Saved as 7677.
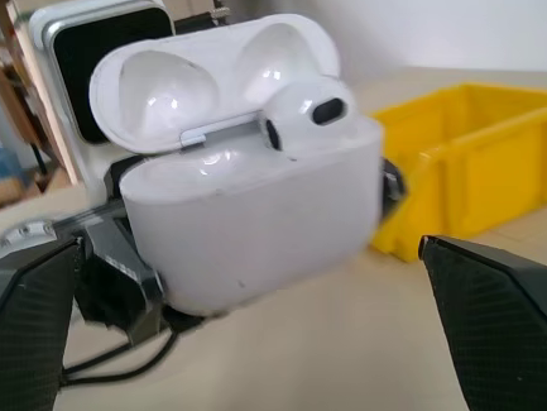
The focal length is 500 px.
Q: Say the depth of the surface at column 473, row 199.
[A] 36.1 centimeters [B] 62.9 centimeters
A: [A]
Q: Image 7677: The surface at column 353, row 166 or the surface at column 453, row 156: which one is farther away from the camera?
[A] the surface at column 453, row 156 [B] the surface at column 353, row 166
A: [A]
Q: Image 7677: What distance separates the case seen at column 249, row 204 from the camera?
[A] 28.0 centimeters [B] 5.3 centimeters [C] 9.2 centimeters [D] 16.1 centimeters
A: [C]
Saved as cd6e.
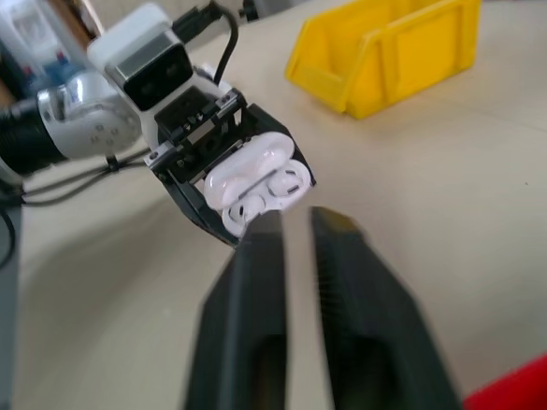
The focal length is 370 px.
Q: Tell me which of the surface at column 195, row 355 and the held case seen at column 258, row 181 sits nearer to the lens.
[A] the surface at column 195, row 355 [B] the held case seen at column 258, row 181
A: [A]
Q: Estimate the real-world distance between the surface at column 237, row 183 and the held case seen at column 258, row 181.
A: 1.1 centimeters.
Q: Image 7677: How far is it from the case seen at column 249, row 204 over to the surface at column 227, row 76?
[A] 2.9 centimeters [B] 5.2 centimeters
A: [A]
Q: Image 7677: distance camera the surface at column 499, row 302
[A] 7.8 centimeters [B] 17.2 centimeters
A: [A]
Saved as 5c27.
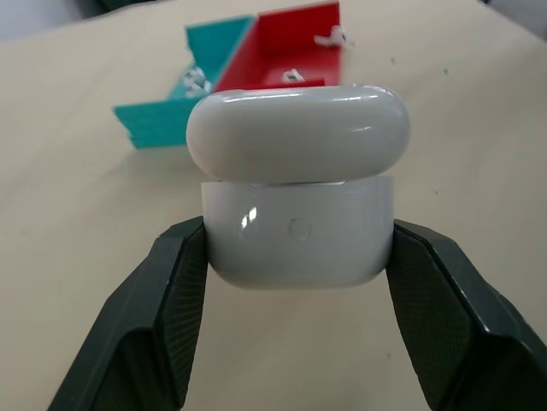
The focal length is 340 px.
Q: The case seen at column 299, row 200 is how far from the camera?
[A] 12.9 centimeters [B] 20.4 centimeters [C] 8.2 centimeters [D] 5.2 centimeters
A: [C]
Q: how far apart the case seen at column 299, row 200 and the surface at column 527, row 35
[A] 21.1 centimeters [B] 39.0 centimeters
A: [B]
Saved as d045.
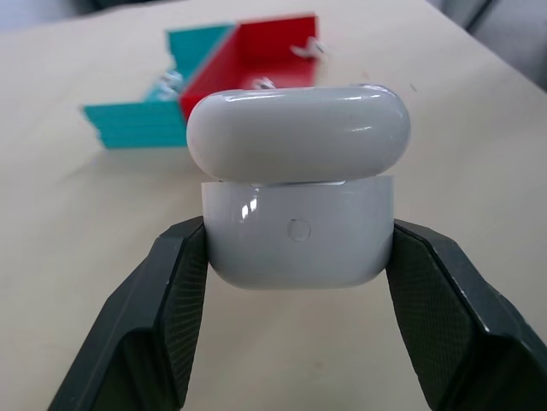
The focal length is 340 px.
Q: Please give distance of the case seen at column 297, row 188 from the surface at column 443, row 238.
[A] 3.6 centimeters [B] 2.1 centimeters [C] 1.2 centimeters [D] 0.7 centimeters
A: [A]
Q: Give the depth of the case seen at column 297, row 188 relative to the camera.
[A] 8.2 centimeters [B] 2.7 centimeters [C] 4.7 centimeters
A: [A]
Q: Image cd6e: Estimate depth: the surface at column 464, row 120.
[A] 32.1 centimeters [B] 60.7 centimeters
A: [A]
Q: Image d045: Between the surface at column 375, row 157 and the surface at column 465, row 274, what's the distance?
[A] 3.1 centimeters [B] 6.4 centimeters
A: [A]
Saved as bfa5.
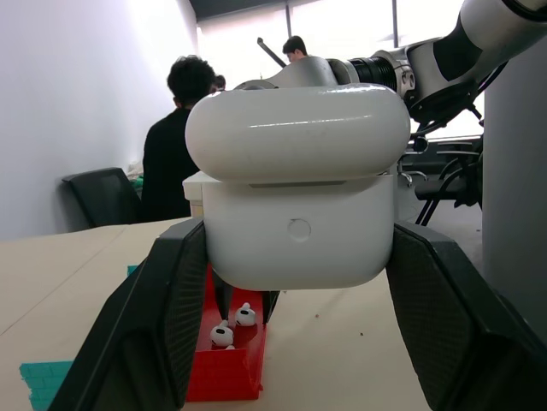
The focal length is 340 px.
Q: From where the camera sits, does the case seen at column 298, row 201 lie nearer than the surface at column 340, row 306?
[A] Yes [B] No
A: [A]
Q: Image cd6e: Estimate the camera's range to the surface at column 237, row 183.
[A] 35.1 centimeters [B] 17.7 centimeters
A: [B]
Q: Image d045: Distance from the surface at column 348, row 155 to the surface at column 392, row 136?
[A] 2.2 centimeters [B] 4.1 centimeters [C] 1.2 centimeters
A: [C]
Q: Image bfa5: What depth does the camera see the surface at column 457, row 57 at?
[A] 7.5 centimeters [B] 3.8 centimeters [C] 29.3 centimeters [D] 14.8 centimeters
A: [C]
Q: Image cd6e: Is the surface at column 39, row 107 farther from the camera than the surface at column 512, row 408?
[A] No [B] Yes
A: [B]
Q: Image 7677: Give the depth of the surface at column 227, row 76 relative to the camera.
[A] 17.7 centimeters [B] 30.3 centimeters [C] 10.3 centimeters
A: [C]
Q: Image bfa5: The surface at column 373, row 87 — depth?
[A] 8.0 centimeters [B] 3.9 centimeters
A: [A]
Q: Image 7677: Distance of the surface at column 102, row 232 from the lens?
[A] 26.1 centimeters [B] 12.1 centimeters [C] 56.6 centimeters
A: [B]
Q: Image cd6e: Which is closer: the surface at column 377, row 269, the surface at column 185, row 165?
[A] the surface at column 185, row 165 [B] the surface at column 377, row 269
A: [B]
